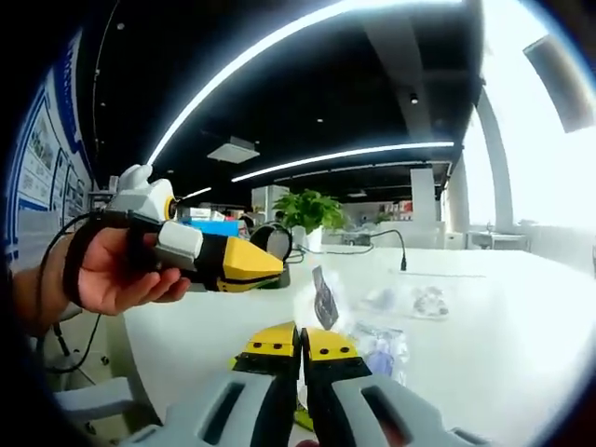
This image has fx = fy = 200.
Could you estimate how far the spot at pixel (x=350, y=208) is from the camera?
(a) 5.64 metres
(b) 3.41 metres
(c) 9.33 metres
(a)

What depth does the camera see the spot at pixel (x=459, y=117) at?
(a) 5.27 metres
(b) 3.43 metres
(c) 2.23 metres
(c)

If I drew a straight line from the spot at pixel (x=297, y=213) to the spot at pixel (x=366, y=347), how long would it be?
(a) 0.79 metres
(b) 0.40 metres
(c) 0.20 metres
(a)

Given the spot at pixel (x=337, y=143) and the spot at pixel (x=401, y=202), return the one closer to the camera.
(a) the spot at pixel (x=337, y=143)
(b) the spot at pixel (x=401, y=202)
(a)

